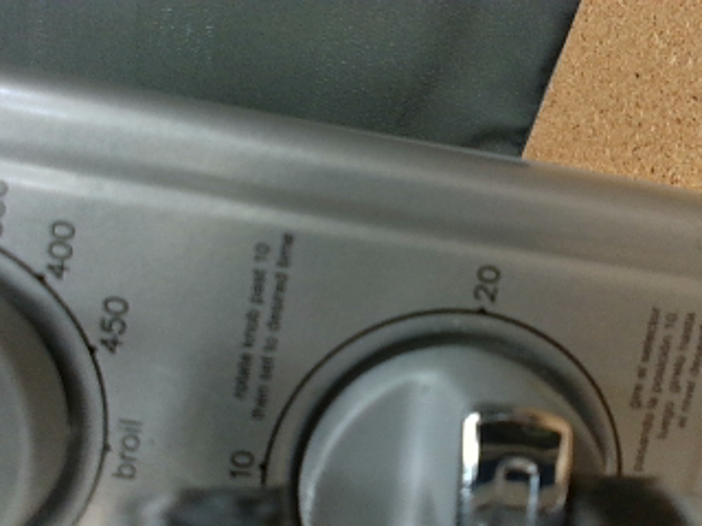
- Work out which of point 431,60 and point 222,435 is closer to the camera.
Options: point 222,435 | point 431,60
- point 222,435
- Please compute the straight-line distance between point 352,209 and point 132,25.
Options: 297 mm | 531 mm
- 297 mm
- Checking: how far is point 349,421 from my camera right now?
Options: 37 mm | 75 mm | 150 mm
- 75 mm
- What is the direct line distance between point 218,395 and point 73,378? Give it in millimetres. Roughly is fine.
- 16 mm.
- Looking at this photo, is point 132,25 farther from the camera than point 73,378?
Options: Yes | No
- Yes
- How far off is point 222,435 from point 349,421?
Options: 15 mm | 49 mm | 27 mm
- 15 mm
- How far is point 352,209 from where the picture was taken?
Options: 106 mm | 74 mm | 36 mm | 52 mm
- 74 mm
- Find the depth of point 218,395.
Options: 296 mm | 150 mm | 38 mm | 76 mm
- 76 mm
